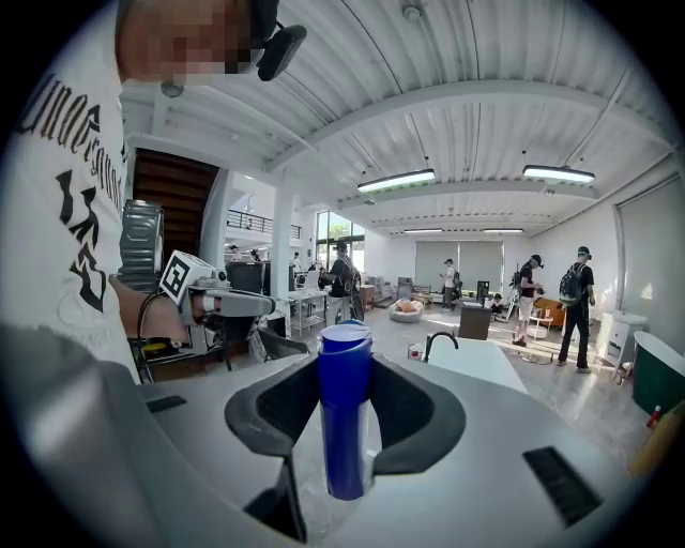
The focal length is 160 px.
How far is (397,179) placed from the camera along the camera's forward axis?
2.081 m

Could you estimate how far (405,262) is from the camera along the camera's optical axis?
5.862m

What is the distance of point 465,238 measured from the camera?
490.7cm

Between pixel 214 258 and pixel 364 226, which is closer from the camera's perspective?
pixel 214 258

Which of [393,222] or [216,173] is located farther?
[393,222]

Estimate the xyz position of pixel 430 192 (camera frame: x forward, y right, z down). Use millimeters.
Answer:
(2655, 1601, -1535)

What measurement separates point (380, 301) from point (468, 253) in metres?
3.671

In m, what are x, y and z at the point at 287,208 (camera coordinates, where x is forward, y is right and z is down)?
(2.569, -0.995, -1.120)

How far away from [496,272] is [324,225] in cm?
656.9

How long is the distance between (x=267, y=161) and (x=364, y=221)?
3369 mm

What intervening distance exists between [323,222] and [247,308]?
652.0cm

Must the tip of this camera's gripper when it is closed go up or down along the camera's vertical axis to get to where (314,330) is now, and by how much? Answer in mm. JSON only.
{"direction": "down", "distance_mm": 1102}

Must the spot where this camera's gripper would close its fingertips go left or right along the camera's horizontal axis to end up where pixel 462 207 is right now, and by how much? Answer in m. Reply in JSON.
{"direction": "right", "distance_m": 2.928}

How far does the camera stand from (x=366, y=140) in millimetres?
1766

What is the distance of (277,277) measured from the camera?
2484 mm

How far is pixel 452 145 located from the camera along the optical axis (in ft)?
5.128

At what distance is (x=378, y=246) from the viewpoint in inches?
246.16

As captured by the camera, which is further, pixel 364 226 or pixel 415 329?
pixel 364 226

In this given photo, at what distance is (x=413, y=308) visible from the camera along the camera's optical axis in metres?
3.897

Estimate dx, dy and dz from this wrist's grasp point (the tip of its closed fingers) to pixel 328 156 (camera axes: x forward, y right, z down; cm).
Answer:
(204.8, -26.2, -184.1)

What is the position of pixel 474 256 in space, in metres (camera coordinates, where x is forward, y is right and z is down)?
(4.804, 4.540, -0.609)

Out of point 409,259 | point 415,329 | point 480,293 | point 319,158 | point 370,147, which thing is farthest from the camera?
point 409,259

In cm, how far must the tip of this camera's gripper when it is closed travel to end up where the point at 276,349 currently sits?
155.6

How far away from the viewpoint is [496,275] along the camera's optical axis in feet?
14.251

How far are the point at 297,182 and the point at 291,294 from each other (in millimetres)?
2067

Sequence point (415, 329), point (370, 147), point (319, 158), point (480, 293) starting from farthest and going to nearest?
point (480, 293)
point (415, 329)
point (319, 158)
point (370, 147)

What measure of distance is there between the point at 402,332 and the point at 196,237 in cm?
489.3
